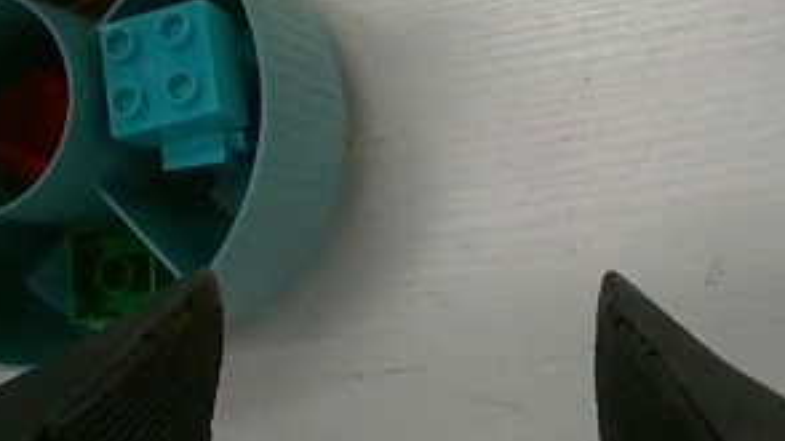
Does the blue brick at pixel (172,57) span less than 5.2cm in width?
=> yes
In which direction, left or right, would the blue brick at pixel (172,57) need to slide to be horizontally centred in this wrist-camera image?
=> right
